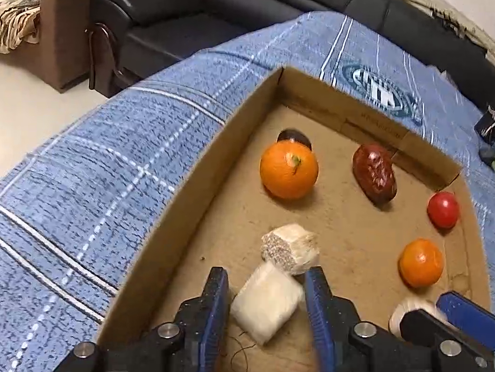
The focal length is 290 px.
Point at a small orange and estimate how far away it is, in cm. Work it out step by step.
Position in the image: (287, 162)
Opposite edges: (259, 169), (318, 169)
Size in pixels = 318 - 259 = 59 px
Real size ≈ 3.5 cm
Depth = focal length × real size / size in pixels = 290 × 3.5 / 59 = 17.2 cm
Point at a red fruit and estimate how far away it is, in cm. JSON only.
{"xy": [443, 208], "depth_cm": 21.2}
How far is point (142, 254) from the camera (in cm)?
10.1
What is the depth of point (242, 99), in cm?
22.9
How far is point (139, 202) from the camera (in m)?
0.144
